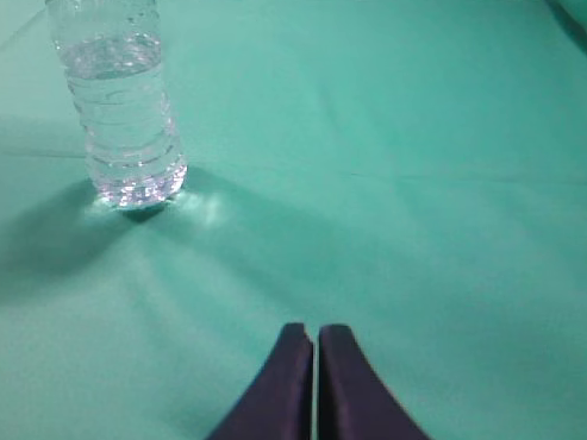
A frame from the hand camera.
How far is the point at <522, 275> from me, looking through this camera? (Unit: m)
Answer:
Roughly 0.307 m from the viewpoint.
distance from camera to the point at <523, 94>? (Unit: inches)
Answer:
Close to 17.7 in.
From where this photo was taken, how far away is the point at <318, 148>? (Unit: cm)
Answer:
The depth is 40.4 cm.
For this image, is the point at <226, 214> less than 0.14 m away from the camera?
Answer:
No.
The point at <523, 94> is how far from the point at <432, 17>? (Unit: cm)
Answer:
It's about 16.4 cm.
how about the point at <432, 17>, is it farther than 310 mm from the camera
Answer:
Yes.
